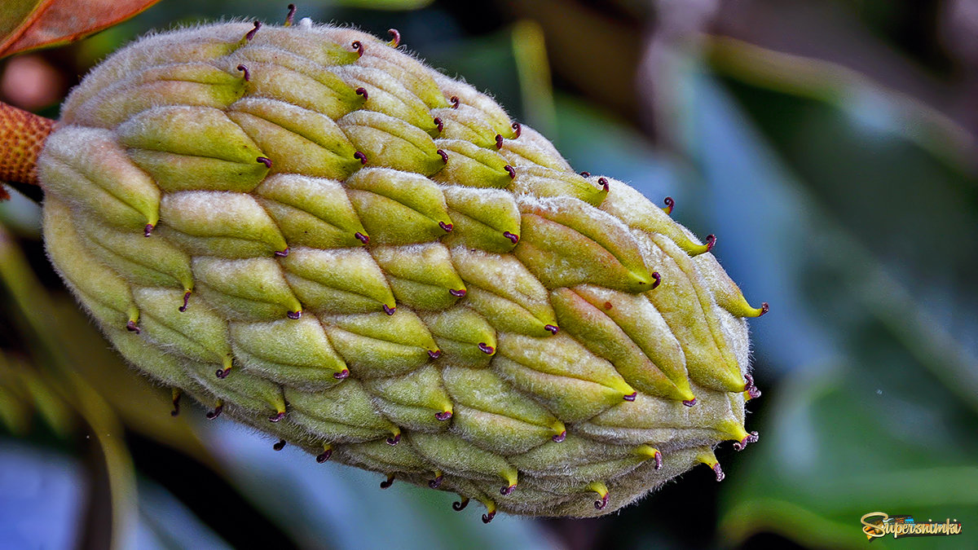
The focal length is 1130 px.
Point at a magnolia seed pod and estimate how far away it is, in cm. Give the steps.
Pixel: (387, 272)
Edges: (47, 125), (751, 437)
Apparent span = sqrt((751 - 47)^2 + (437 - 125)^2) = 770 px
Physical span: about 8.7 cm
Depth = focal length * physical span / apparent span = 1130 * 8.7 / 770 = 12.8 cm
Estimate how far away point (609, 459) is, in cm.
13.1
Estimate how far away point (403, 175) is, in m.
0.126
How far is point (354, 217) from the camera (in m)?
0.125
